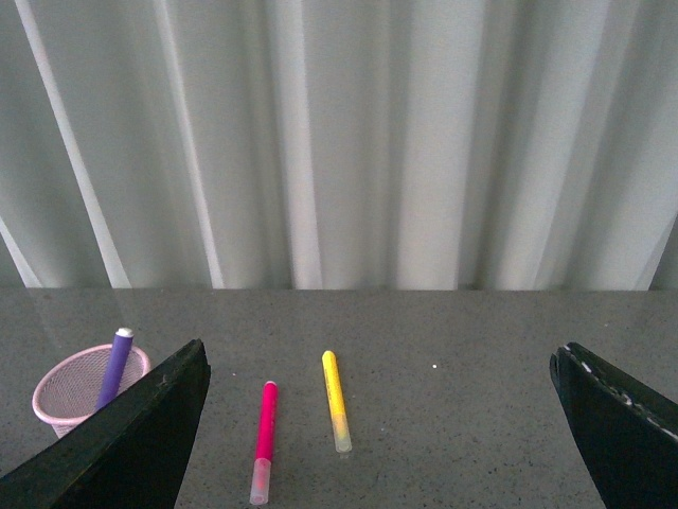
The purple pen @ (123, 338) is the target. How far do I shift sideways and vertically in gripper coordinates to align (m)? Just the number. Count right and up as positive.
(-0.185, -0.158)

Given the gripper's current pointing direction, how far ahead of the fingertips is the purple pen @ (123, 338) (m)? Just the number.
0.188

